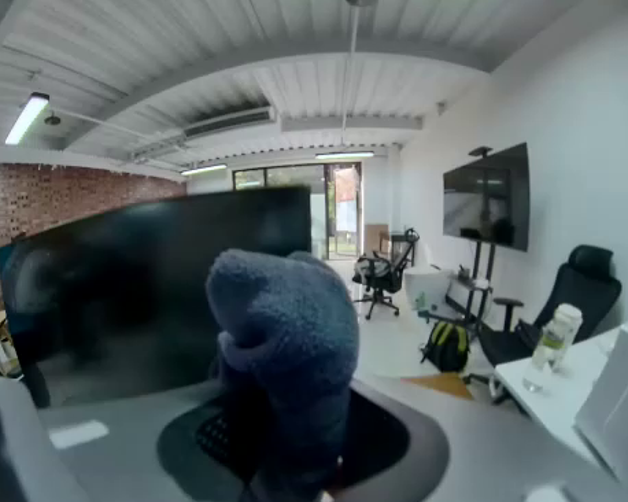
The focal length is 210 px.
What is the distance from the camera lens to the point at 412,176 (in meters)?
3.758

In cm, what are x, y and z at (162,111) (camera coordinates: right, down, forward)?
(-207.0, -201.6, 222.7)

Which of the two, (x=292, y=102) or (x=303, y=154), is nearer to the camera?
(x=292, y=102)

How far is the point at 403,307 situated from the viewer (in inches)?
96.40

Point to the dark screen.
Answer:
[137, 298]

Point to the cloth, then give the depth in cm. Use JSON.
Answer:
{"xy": [284, 327], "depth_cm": 9.8}

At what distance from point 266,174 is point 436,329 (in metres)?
5.122

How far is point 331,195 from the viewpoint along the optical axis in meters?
5.231

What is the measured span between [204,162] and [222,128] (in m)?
2.546

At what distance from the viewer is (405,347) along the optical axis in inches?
64.85

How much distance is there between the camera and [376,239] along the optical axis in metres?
4.752

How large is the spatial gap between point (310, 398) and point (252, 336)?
0.156ft

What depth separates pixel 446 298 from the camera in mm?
2626

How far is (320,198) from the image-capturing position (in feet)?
17.182

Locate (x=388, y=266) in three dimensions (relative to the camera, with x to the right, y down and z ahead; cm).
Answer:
(81.2, 16.2, 218.0)

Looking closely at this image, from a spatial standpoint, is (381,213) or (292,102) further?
(381,213)

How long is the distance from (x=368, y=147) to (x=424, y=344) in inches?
173.00

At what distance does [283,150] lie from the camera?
4.782 metres

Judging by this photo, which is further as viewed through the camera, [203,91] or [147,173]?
[147,173]
